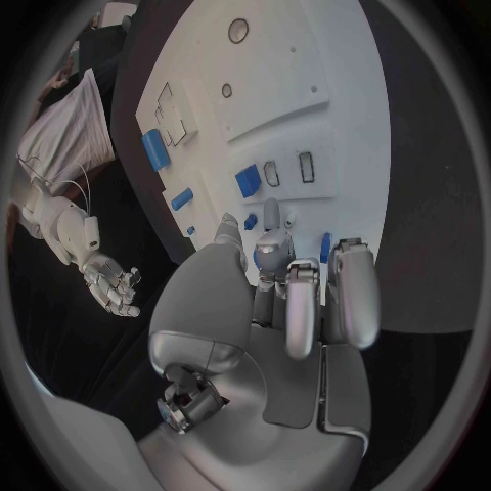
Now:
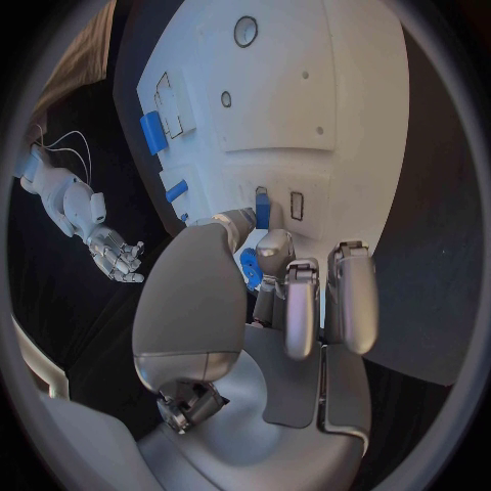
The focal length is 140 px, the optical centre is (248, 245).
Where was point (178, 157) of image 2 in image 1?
[181, 168]
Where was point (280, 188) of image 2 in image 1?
[288, 155]
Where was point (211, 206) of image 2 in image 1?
[218, 209]
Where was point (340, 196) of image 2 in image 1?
[344, 144]
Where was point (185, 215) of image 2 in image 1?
[191, 228]
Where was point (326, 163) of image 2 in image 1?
[325, 117]
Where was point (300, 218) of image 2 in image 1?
[312, 179]
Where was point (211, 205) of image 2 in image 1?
[218, 208]
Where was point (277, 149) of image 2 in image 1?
[279, 121]
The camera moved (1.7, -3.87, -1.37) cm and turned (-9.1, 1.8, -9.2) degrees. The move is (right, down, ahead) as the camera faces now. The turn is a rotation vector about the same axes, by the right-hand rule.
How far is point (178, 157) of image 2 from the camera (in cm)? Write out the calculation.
Same point in image 1: (181, 168)
Lens distortion: too large to triangulate
Depth by eye: about 20.9 cm
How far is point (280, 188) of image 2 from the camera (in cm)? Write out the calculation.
Same point in image 1: (288, 155)
Lens distortion: too large to triangulate
Depth by eye: about 12.5 cm
